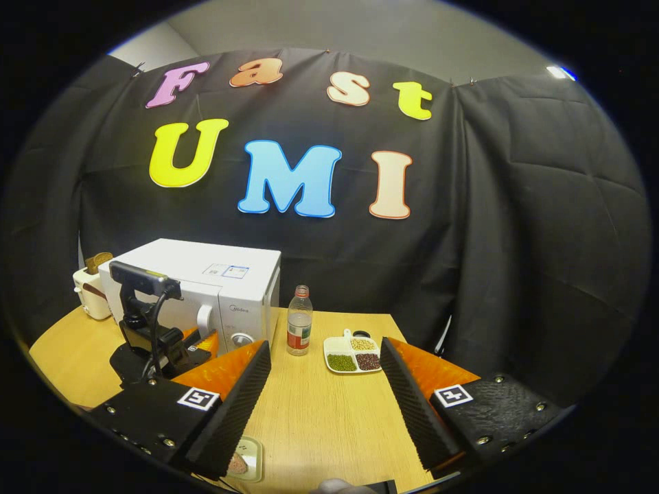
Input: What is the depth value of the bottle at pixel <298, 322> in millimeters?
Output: About 468 mm.
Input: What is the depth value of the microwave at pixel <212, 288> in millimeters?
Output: About 339 mm.
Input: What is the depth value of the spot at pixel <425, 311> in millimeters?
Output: About 774 mm.
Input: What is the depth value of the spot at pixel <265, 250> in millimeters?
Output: About 579 mm.
